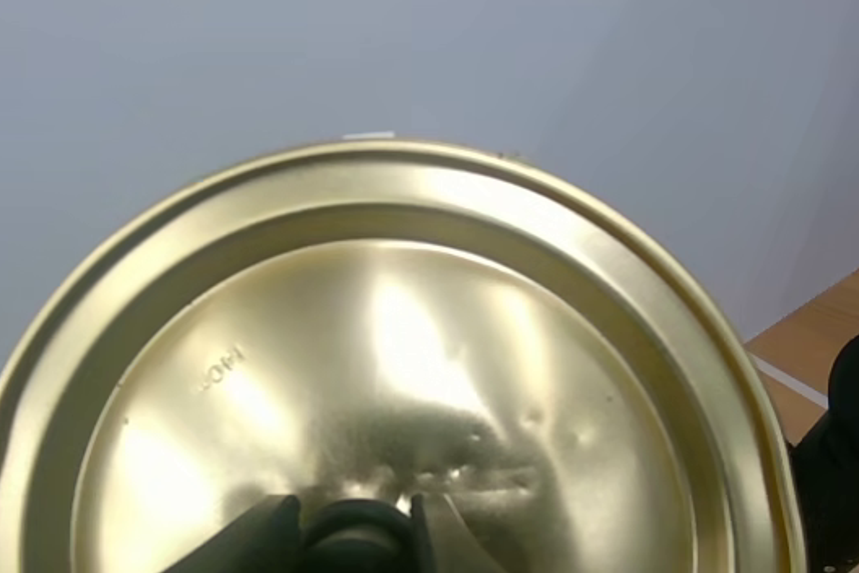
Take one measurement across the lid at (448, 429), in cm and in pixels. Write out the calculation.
Real size: about 16.2 cm
Opposite edges: (5, 372), (787, 474)
Size in pixels = sqrt((787 - 5)^2 + (474 - 372)^2) = 789 px
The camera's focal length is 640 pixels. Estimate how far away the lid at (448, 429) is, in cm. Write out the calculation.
Depth = focal length * real size / size in pixels = 640 * 16.2 / 789 = 13.1 cm
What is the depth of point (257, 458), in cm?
13.7
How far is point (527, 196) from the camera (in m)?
0.129
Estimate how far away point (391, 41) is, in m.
0.336
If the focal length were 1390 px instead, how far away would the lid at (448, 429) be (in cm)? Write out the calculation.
Depth = focal length * real size / size in pixels = 1390 * 16.2 / 789 = 28.5 cm
